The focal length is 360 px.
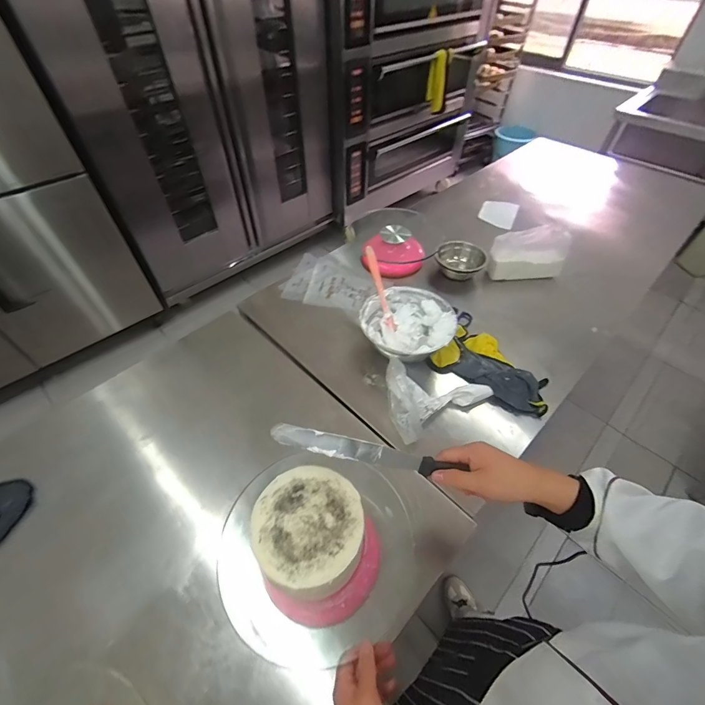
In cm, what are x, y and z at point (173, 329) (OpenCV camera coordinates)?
(-96.5, -12.3, 191.7)

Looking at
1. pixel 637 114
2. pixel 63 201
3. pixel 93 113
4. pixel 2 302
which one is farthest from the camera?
pixel 63 201

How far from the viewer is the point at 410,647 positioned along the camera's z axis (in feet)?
3.610

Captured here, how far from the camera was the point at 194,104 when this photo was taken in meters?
1.440

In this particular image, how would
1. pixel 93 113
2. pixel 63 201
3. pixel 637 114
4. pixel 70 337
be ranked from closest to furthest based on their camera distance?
1. pixel 93 113
2. pixel 70 337
3. pixel 637 114
4. pixel 63 201

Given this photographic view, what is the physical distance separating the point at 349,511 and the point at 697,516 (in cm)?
37.5

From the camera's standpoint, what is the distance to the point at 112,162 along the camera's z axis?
1354 millimetres

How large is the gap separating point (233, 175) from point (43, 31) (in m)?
0.737

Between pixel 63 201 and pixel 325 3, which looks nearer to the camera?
pixel 325 3

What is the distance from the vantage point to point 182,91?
1386mm

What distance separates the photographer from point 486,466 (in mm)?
437

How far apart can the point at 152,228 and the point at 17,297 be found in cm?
58.8

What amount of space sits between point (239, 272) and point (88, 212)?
3.425ft

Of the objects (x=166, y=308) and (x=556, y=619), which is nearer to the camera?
(x=556, y=619)

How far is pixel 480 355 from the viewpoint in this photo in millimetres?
860

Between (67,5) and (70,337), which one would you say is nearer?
(67,5)

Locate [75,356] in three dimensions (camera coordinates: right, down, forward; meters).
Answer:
(-1.361, 0.020, 1.752)

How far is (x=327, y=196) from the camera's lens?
217.9 centimetres

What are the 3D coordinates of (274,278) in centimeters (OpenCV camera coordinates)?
(-50.8, -48.0, 231.2)

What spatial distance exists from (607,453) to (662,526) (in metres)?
1.490

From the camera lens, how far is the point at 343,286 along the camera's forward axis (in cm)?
104.2

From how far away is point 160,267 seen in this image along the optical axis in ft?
5.564

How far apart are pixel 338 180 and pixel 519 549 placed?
200.2 cm
